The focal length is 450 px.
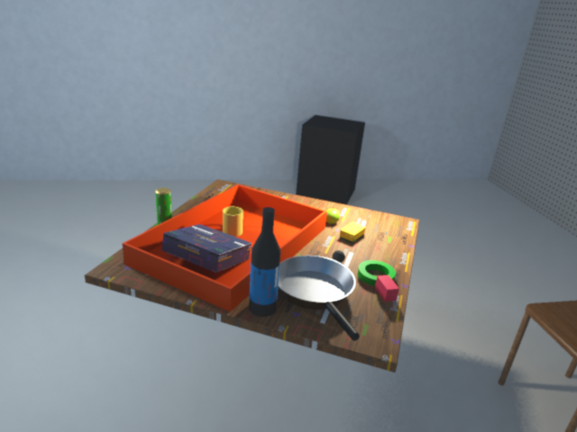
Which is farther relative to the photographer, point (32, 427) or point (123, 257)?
point (32, 427)

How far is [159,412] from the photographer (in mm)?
1867

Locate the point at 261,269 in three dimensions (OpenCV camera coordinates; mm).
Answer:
(-70, 137, 1131)

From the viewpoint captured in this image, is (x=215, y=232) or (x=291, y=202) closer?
(x=215, y=232)

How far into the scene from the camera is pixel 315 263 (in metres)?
1.410

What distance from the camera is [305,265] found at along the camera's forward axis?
1.407 m

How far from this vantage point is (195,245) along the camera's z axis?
131.3cm

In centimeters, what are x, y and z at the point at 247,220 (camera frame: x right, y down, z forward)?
(-15.6, 1.6, 169.4)

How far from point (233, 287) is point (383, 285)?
438 millimetres

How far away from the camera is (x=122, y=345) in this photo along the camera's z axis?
2199 mm

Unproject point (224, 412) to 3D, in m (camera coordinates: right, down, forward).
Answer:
(-0.274, 0.837, 1.892)

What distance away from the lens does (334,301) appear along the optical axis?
1.219m

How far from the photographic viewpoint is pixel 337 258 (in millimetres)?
1445

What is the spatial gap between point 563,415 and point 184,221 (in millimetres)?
1884

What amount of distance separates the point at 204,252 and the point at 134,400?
1008mm

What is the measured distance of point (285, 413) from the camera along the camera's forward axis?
191.2cm

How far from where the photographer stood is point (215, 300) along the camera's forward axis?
1.218 metres

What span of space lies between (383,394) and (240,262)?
1.104 meters

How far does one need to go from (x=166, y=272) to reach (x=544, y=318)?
158.4 cm

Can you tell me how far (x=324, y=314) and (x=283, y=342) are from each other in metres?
1.153
